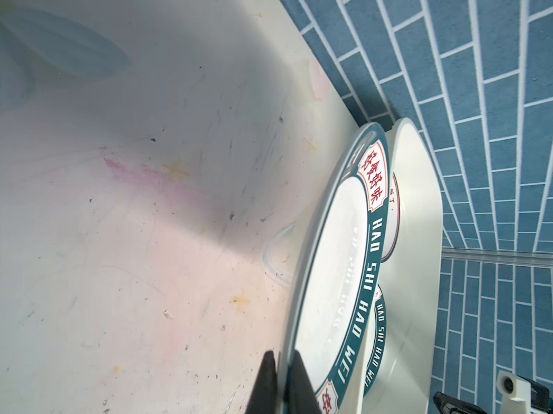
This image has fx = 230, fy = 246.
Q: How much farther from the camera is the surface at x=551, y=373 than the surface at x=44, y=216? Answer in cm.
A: The surface at x=551, y=373 is farther from the camera than the surface at x=44, y=216 by 44.8 cm.
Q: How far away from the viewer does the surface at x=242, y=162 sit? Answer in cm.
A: From the viewpoint of this photo, the surface at x=242, y=162 is 25.2 cm away.
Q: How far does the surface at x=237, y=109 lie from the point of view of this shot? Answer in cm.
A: From the viewpoint of this photo, the surface at x=237, y=109 is 25.4 cm away.
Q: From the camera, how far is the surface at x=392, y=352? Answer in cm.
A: The distance between the camera and the surface at x=392, y=352 comes out to 45.9 cm.
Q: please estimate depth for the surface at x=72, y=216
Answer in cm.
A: The distance from the camera to the surface at x=72, y=216 is 15.6 cm.
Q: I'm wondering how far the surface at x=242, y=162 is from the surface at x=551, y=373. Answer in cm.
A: Between the surface at x=551, y=373 and the surface at x=242, y=162, the distance is 98.6 cm.
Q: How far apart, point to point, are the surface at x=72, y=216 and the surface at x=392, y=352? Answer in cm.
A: A straight line from the surface at x=72, y=216 to the surface at x=392, y=352 would be 55.9 cm long.
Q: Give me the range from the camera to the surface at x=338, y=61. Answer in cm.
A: The distance between the camera and the surface at x=338, y=61 comes out to 38.3 cm.
